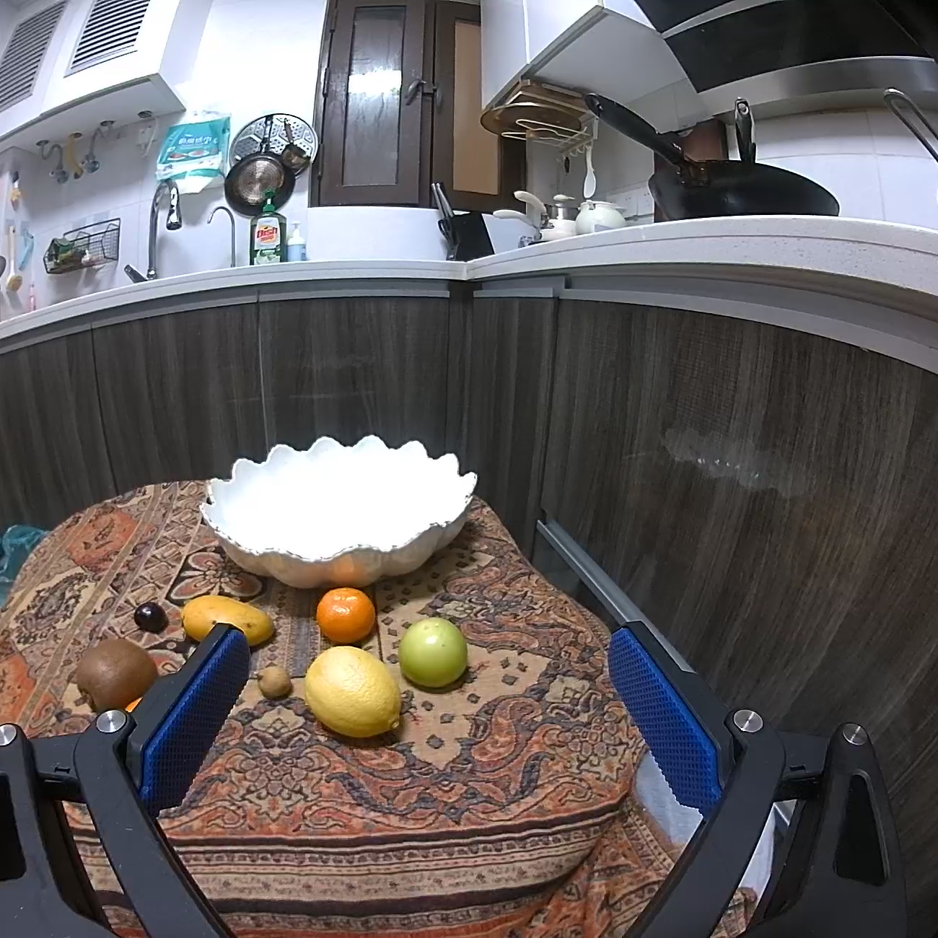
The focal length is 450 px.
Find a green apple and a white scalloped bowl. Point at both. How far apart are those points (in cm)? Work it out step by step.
Green apple: at (433, 652), depth ~ 27.7 cm
White scalloped bowl: at (278, 556), depth ~ 32.6 cm
Offset across the image ~ 13.0 cm
Depth offset = 32.6 - 27.7 = 4.9 cm
Straight-line distance = sqrt(offset across the image**2 + depth offset**2) = sqrt(13.0**2 + 4.9**2) = 13.9 cm
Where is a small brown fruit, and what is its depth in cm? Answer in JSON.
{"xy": [274, 681], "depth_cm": 26.7}
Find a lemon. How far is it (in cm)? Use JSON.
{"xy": [353, 692], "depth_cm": 23.2}
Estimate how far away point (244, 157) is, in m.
1.024
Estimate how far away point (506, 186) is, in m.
1.325
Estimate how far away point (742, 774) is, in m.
0.048
